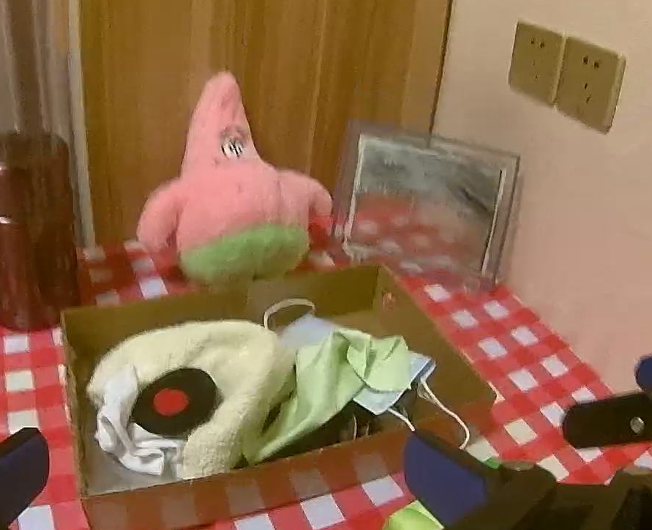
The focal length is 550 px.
[request] Which sits further from the lens, the white cloth located at (125,431) or the green cloth located at (337,365)?
[reply] the green cloth
[request] Tell me the distance from the viewpoint to the cardboard box located at (286,497).
[reply] around 38.6 cm
[request] Which of these two is further from the camera: the pink starfish plush located at (235,211), the brown canister located at (23,233)?
[reply] the pink starfish plush
[request] Camera distance of the cream plush cloth located at (227,343)?
[reply] around 43.3 cm
[request] the spot at pixel (256,270) further than 40 cm from cam
[reply] yes
